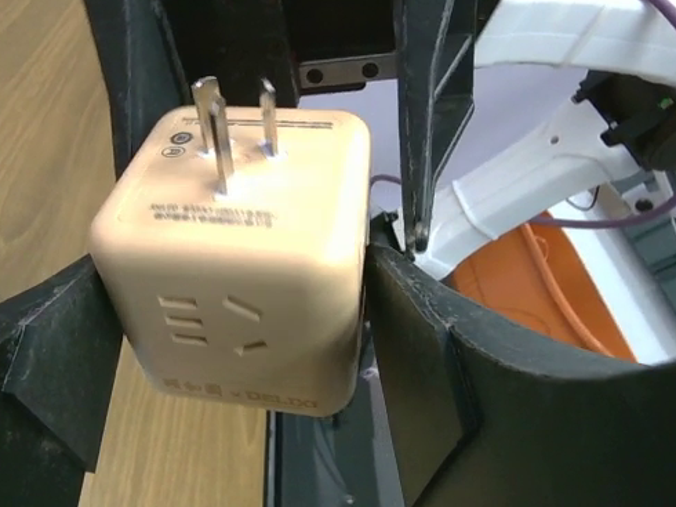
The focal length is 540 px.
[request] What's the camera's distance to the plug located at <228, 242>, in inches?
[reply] About 4.0in.
